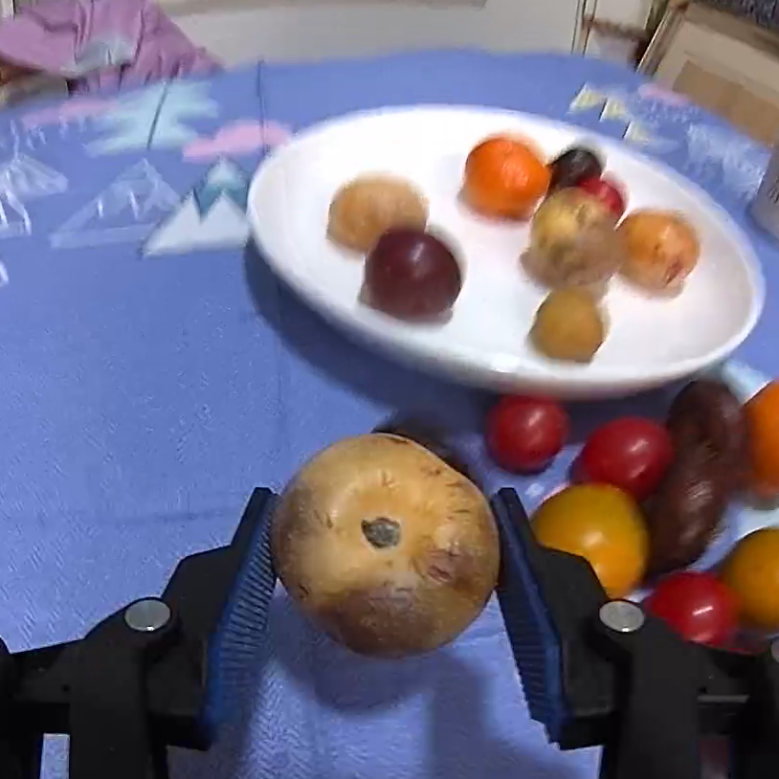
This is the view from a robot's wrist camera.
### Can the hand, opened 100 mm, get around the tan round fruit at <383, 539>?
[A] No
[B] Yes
B

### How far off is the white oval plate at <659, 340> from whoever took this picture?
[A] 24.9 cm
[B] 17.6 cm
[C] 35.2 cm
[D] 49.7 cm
A

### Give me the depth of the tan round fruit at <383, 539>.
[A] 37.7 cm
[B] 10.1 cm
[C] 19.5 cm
B

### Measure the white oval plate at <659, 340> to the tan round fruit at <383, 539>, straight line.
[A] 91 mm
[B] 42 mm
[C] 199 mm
C

